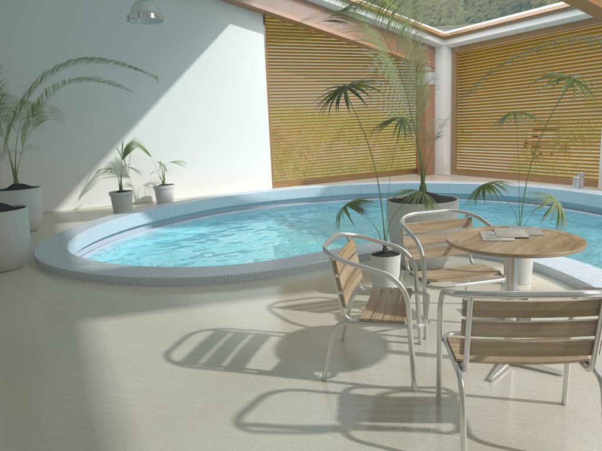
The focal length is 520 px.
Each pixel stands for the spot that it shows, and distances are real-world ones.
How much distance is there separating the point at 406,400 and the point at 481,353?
2.09 feet

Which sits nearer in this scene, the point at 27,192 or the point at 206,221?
the point at 27,192

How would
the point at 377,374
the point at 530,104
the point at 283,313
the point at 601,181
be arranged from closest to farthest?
the point at 377,374 < the point at 283,313 < the point at 601,181 < the point at 530,104

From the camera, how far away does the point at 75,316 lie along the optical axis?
4022 mm

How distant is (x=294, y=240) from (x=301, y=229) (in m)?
0.76

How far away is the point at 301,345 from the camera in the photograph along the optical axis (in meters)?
3.32

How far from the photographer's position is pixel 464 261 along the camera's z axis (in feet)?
16.6

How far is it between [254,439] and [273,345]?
102cm

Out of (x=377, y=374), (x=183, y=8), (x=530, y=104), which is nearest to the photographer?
(x=377, y=374)

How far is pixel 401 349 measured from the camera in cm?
319

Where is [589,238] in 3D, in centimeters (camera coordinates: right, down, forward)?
(380, 17, 686)

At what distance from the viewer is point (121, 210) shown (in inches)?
359

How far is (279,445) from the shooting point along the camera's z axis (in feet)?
7.49

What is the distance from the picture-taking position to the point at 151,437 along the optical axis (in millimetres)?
2390

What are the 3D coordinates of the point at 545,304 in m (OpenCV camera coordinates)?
(0.94, 0.30, 2.00)

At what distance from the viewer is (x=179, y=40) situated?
10.1 meters

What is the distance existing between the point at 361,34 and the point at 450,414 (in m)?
10.5

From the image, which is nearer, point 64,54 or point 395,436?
point 395,436

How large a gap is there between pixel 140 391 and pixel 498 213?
749cm

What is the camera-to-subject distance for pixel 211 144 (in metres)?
10.7

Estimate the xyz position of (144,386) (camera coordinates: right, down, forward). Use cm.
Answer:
(-86, 89, 287)

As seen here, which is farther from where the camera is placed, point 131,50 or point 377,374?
point 131,50

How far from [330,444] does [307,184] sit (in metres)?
9.97
